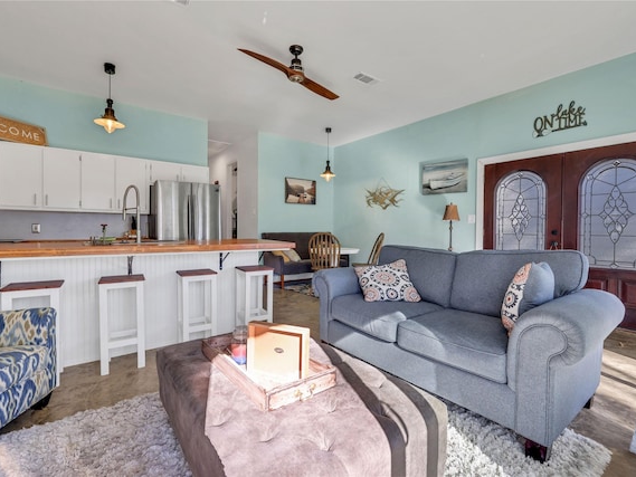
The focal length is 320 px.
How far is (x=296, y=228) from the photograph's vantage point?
6.57 m

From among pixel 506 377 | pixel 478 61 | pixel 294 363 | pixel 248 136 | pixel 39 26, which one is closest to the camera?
pixel 294 363

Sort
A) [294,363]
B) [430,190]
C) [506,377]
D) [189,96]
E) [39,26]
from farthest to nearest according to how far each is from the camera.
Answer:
[430,190] → [189,96] → [39,26] → [506,377] → [294,363]

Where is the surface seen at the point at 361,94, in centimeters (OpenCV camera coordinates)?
(58, -191, 419)

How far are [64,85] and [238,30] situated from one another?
2652mm

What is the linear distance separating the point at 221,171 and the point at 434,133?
4856 mm

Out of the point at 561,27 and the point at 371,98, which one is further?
the point at 371,98

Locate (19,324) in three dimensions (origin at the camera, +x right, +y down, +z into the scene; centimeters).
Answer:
(-169, 49, 178)

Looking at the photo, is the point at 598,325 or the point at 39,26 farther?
the point at 39,26

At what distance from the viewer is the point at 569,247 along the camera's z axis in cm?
363

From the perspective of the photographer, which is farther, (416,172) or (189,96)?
(416,172)

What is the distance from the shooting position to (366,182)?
6284mm

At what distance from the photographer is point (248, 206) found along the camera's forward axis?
251 inches

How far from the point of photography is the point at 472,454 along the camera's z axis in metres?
1.47

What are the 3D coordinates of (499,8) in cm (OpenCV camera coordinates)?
(144, -183, 252)

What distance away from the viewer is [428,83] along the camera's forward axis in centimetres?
385

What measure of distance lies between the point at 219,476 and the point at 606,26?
13.8 ft

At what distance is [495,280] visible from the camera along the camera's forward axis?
2171 mm

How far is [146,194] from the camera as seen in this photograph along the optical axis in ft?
14.8

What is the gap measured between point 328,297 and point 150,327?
159 centimetres

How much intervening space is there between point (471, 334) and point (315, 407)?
3.50 feet

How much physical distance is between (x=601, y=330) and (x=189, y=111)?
517 cm

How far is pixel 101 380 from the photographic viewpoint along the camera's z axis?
221cm
